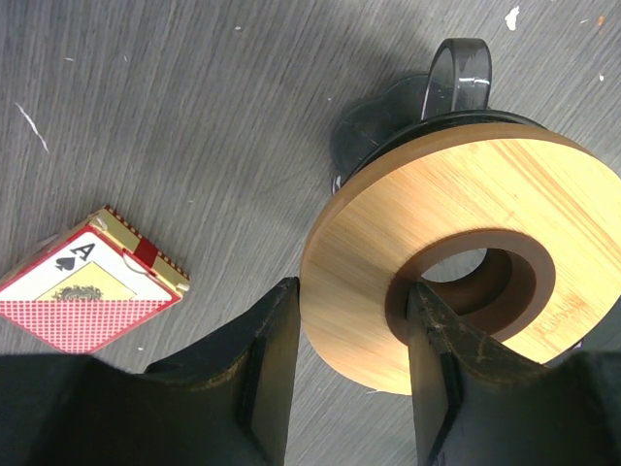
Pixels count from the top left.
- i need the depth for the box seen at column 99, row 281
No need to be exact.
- 0.23 meters.
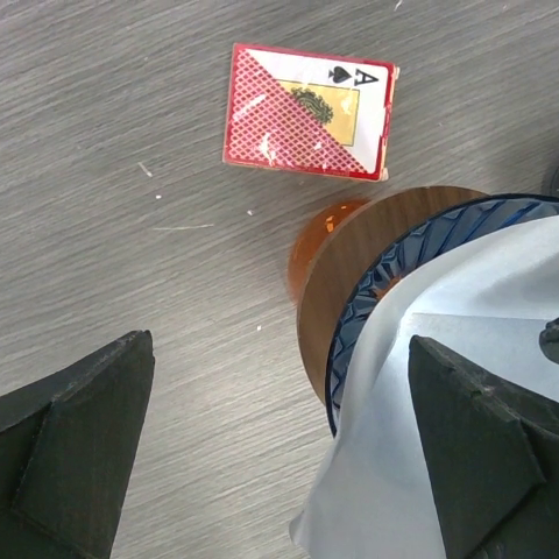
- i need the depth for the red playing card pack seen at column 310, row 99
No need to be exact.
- 0.28 meters.
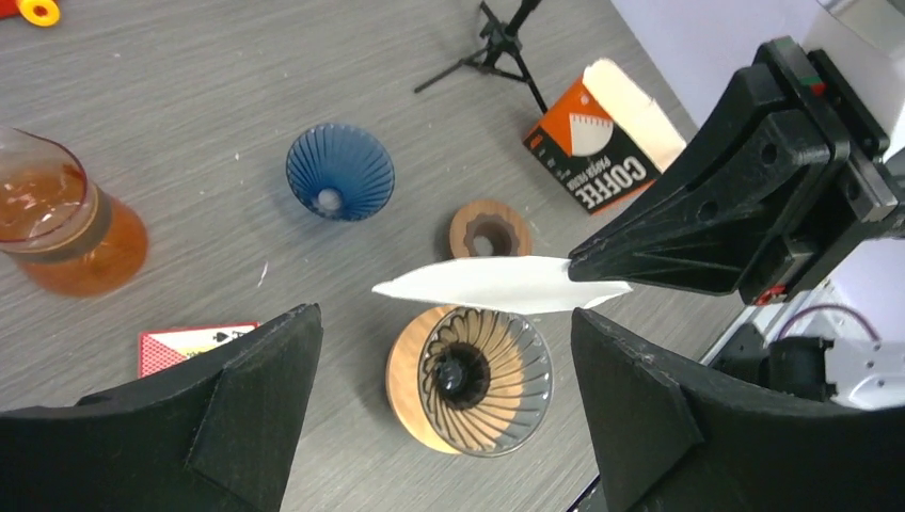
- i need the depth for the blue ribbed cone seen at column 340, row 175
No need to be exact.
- 0.46 meters.
